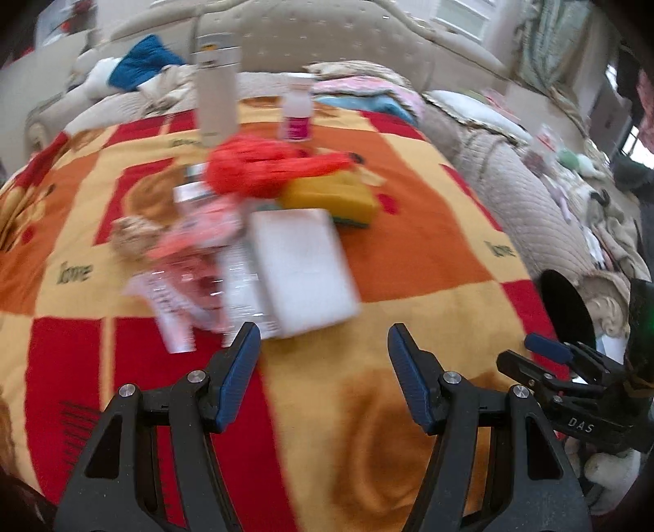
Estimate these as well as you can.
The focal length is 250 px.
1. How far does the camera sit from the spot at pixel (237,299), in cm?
15.6
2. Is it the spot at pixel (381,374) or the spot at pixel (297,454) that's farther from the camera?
spot at pixel (381,374)
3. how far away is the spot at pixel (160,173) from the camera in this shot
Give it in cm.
26.6
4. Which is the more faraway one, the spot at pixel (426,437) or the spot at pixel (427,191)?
spot at pixel (427,191)
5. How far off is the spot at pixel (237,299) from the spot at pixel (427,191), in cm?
28.1
